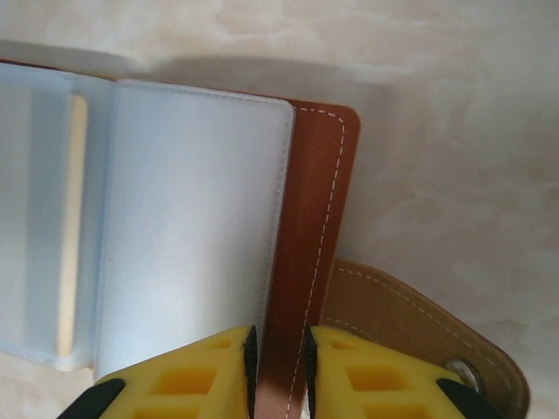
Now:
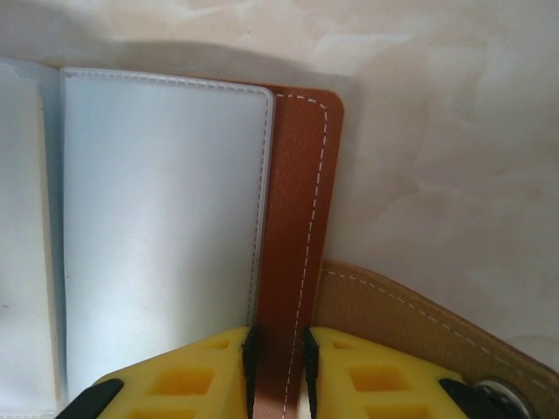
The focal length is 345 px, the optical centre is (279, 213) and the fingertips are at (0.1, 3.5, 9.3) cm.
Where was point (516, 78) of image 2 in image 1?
[496, 109]
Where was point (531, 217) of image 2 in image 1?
[506, 222]
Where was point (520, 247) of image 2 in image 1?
[497, 247]
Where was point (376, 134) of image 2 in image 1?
[384, 148]
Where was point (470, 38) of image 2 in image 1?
[461, 74]
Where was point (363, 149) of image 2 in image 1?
[372, 160]
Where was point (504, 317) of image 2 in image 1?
[482, 305]
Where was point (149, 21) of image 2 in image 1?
[193, 42]
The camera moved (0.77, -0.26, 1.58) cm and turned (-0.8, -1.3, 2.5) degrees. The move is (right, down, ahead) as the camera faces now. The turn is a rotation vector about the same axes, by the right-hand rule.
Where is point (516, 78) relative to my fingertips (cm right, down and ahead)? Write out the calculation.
In image 1: (496, 109)
Lens distortion: small
Corrected for the turn = (496, 109) rotated by (0.8, 1.3, -2.5) degrees = (503, 92)
Parallax in y = 92 - 78 = 14 px
Pixels from centre = 92 - 213 = -121 px
Depth = (focal length × move down - pixels from centre × move ahead) / parallax = (345 × (-0.26) - (-121) × 1.58) / 14 = (-89.7 - (-191.18)) / 14 = 101.48 / 14 = 7.2 cm
Right of the camera = (x - centre x) × depth / focal length = (516 - 279) × 7.2 / 345 = 4.9 cm
Down from the camera = (y - centre y) × depth / focal length = (78 - 213) × 7.2 / 345 = -2.8 cm
Offset = (right, down, depth) - fingertips = (4.9, -2.8, 7.2) - (0.1, 3.5, 9.3) = (4.8, -6.3, -2.1) cm
Between the fingers? no
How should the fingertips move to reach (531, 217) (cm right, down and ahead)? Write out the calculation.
In image 1: (506, 222)
Lens distortion: small
Corrected for the turn = (506, 222) rotated by (0.8, 1.3, -2.5) degrees = (517, 207)
Parallax in x = 517 - 531 = -14 px
Pixels from centre = 517 - 279 = 238 px
Depth = (focal length × move right - pixels from centre × move ahead) / parallax = (345 × 0.77 - 238 × 1.58) / (-14) = (265.65 - 376.04) / (-14) = -110.39 / (-14) = 7.9 cm
Right of the camera = (x - centre x) × depth / focal length = (531 - 279) × 7.9 / 345 = 5.8 cm
Down from the camera = (y - centre y) × depth / focal length = (217 - 213) × 7.9 / 345 = 0.1 cm
Offset = (right, down, depth) - fingertips = (5.8, 0.1, 7.9) - (0.1, 3.5, 9.3) = (5.7, -3.4, -1.4) cm
Between the fingers? no
